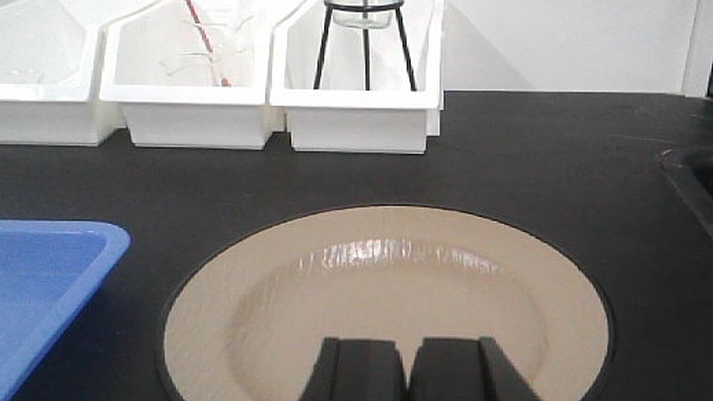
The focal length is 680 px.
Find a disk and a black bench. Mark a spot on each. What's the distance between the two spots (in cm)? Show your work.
Disk: at (383, 278), depth: about 41.0 cm
Black bench: at (658, 177), depth: about 59.9 cm
Gap across the image: about 24.4 cm
Depth gap = 59.9 - 41.0 = 18.9 cm
Total distance = sqrt(gap across the image^2 + depth gap^2) = sqrt(24.4^2 + 18.9^2) = 30.9 cm
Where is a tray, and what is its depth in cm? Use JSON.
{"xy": [28, 293], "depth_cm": 43.9}
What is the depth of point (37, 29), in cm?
75.6
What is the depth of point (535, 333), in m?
0.348
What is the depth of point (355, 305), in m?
0.387
